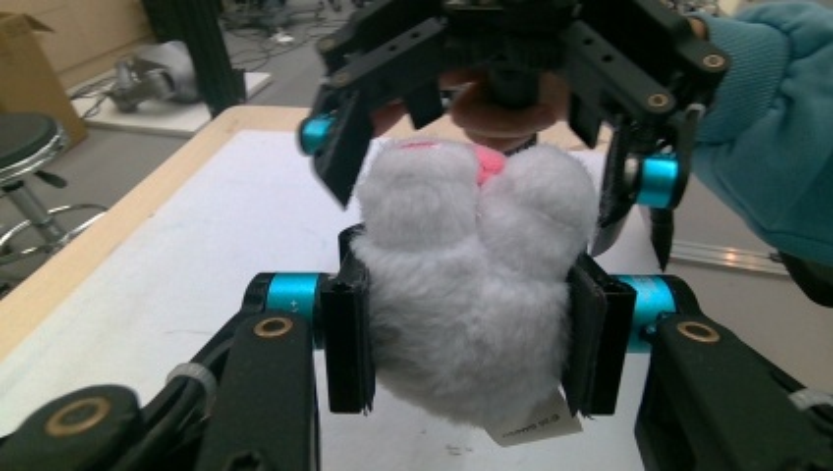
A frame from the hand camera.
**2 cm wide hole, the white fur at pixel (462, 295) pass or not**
no

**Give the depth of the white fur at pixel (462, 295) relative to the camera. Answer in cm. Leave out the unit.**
8.2

